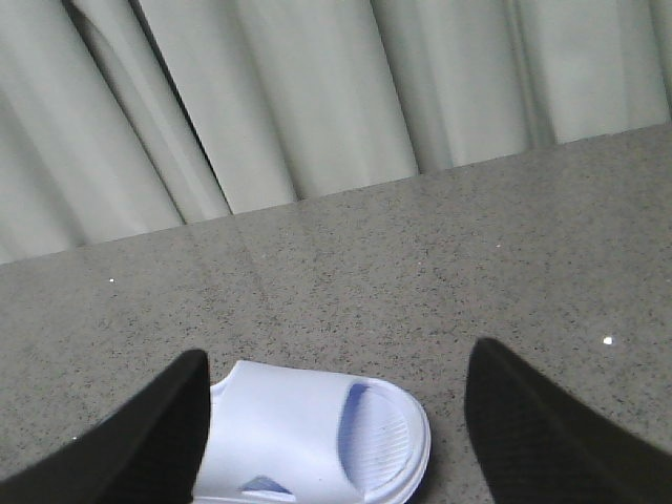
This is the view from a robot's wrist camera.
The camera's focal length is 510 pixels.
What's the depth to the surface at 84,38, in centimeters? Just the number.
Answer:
63.7
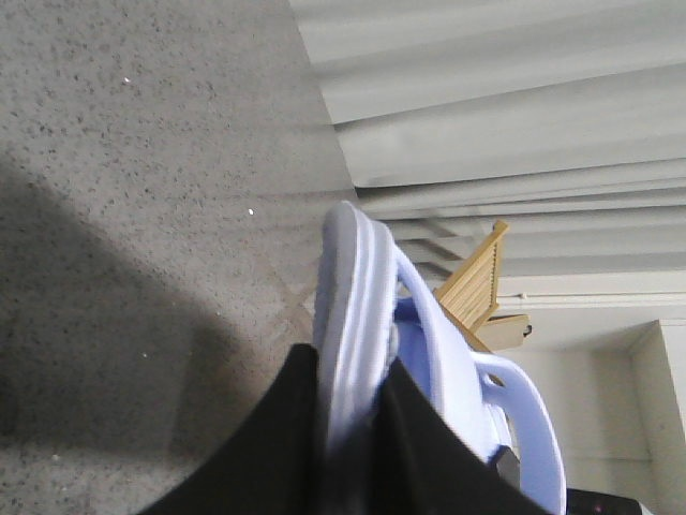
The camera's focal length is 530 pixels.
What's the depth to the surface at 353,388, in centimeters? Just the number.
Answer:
9.8
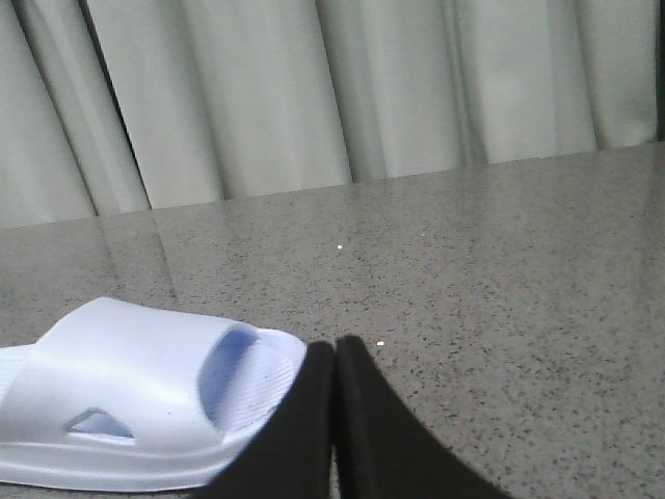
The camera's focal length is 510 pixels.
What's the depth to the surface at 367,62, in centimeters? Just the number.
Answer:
59.6
